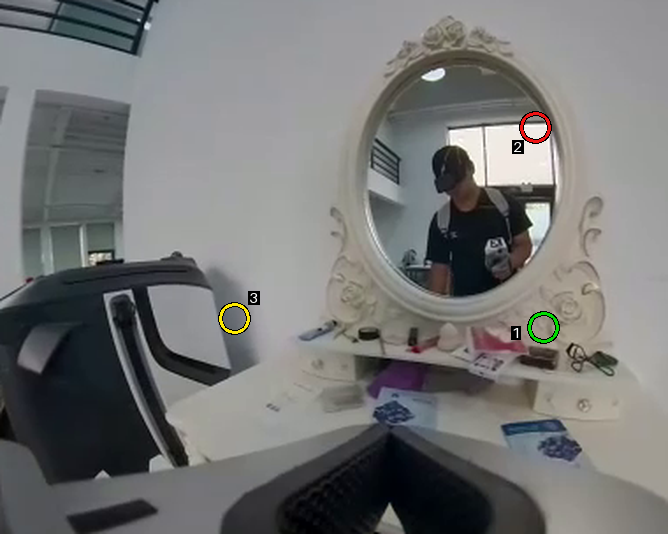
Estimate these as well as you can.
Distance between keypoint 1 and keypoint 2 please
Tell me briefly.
About 42.3 centimeters, straight-line.
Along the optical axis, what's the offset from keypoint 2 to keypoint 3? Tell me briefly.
That's about 54.6 centimeters.
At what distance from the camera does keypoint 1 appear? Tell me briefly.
Roughly 41.7 centimeters.
